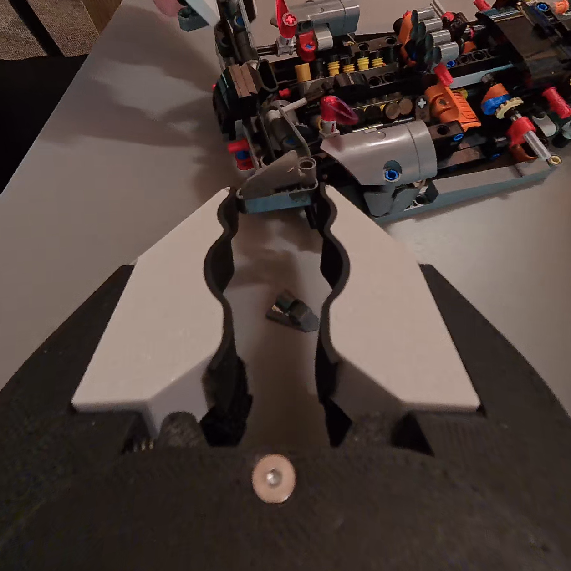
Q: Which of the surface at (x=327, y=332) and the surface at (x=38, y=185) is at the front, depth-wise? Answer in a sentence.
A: Depth-wise, of the surface at (x=327, y=332) and the surface at (x=38, y=185), the nearer is the surface at (x=327, y=332).
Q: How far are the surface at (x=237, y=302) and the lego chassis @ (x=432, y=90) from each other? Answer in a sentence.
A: The 3D distance between the surface at (x=237, y=302) and the lego chassis @ (x=432, y=90) comes to 13.9 cm.
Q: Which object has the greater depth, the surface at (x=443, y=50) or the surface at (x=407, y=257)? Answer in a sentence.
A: Comparing the surface at (x=407, y=257) and the surface at (x=443, y=50), the more distant object is the surface at (x=443, y=50).
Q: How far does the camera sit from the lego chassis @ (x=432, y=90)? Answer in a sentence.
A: From the lens, the lego chassis @ (x=432, y=90) is about 16.5 cm away.
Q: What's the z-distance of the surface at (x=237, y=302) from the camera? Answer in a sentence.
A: Seen from the camera, the surface at (x=237, y=302) lies at a depth of 17.6 cm.
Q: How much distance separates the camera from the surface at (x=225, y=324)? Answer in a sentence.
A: The camera sees the surface at (x=225, y=324) at a depth of 7.9 cm.
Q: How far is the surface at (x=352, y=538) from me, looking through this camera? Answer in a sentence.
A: From the lens, the surface at (x=352, y=538) is about 5.0 cm away.
